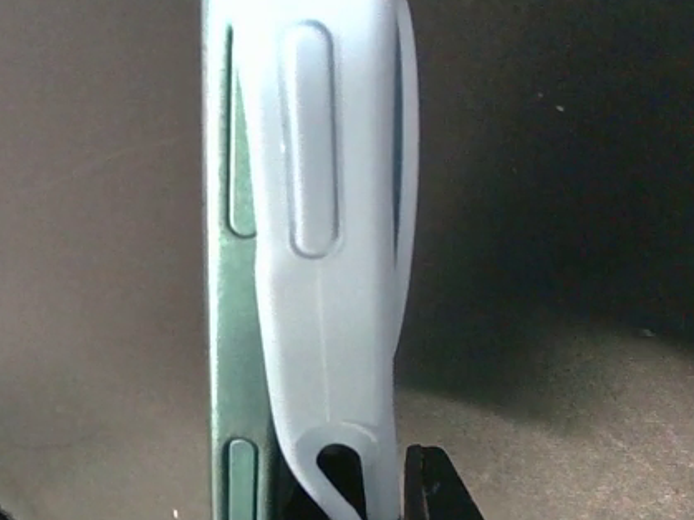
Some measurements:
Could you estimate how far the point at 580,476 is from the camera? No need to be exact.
5 inches.
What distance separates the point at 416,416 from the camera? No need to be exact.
6 inches.
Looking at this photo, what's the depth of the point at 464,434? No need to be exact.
6 inches.
